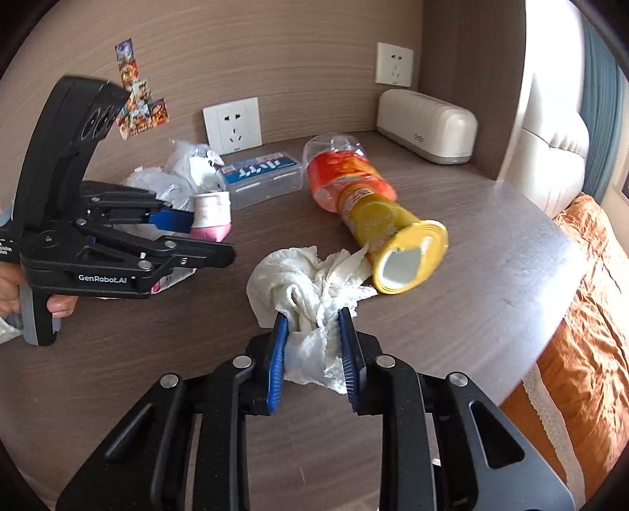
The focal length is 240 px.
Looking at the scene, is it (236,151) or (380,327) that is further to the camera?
(236,151)

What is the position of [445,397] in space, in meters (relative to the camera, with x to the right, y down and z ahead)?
(0.042, 0.044, 0.059)

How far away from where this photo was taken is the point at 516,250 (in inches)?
7.27

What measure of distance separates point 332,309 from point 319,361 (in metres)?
0.029

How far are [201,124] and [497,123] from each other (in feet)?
1.495

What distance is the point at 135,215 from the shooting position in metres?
0.142

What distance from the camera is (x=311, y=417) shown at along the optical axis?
10.4 cm

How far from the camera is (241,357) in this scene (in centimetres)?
7.8

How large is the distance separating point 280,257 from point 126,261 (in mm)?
83

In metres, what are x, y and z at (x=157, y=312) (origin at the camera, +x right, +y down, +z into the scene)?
(-0.113, 0.040, 0.145)

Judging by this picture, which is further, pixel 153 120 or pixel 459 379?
pixel 153 120

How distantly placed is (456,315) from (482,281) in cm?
4.8

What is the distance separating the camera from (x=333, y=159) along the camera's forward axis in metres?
0.205

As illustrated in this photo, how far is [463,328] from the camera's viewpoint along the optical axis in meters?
0.134

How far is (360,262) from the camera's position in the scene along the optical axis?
14.2 centimetres

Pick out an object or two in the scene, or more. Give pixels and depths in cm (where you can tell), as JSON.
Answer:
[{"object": "yellow can", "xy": [393, 236], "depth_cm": 12.6}, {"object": "orange bed", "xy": [582, 334]}, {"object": "tissue", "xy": [311, 283], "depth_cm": 11.6}, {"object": "orange bottle", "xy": [342, 177], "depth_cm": 18.5}]

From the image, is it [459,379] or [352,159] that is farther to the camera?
[352,159]

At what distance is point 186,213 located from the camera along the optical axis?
0.535ft
